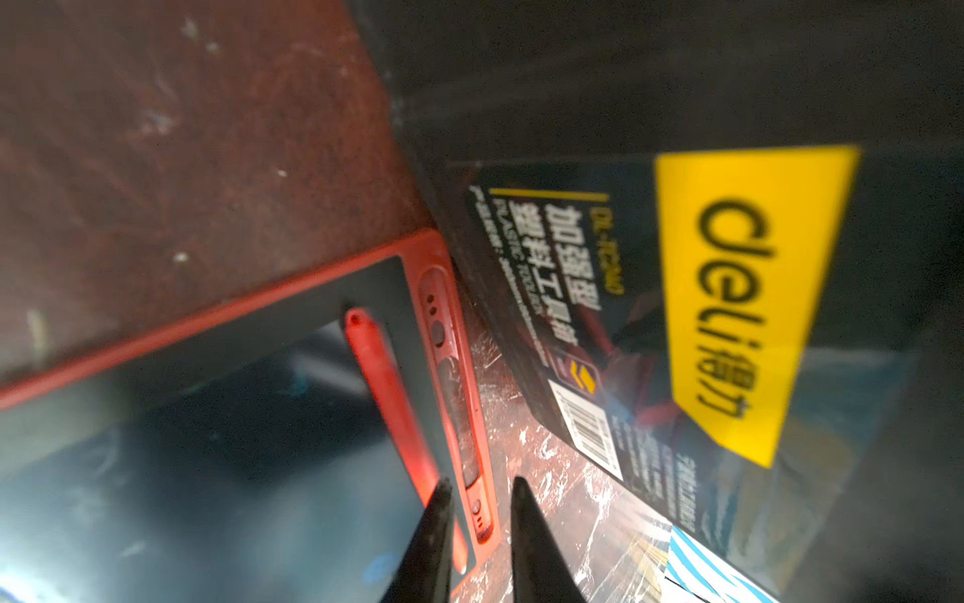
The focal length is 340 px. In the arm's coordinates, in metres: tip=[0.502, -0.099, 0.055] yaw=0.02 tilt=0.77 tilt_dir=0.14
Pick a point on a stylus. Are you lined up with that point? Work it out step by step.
Stylus: at (363, 333)
Spot straight below the gripper: (426, 438)
Offset right in the image: about -0.016 m
Offset up in the image: about 0.042 m
Image right, in the arm's axes = (cos(yaw), sin(yaw)) = (cos(0.02), sin(0.02)) = (1.000, 0.020)
Image up, in the arm's axes = (-sin(yaw), cos(yaw)) = (-0.020, 1.000)
Move = offset right * image right + offset up * image up = -0.016 * (1.000, 0.020) + 0.042 * (-0.020, 1.000) = (-0.017, 0.042) m
New position = tip + move = (0.502, -0.099) + (-0.017, 0.042) = (0.485, -0.057) m
Distance to move = sqrt((-0.017)^2 + 0.042^2) = 0.045 m
Lined up (within 0.02 m)? 0.045 >= 0.02, so no
